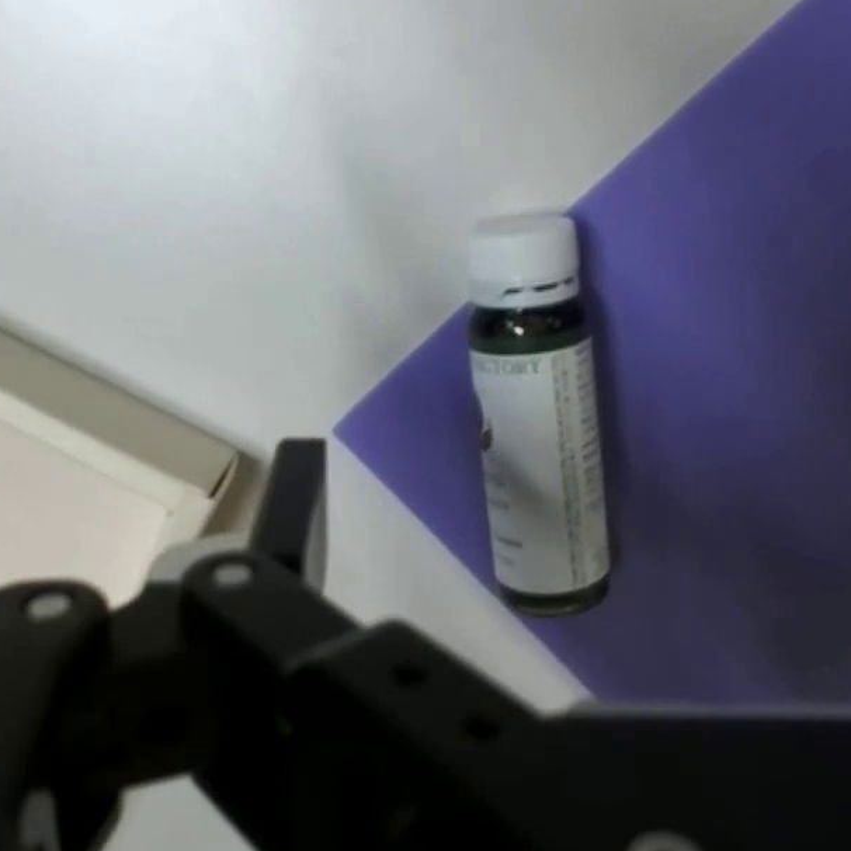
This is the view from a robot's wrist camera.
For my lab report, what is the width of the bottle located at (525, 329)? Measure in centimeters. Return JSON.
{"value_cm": 2.2}
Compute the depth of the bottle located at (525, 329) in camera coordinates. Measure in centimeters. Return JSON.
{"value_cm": 19.3}
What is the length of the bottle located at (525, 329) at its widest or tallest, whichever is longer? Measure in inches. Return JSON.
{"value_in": 3.1}
